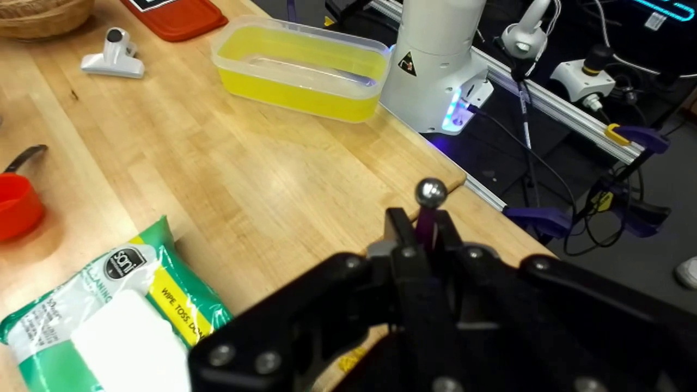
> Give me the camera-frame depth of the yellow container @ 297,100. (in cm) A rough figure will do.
~53 cm
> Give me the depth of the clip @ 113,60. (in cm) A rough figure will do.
~57 cm
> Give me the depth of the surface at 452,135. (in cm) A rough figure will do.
~67 cm
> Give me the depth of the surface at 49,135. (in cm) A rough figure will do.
~52 cm
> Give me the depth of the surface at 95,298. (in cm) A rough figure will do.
~36 cm
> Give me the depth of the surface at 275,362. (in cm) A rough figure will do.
~9 cm
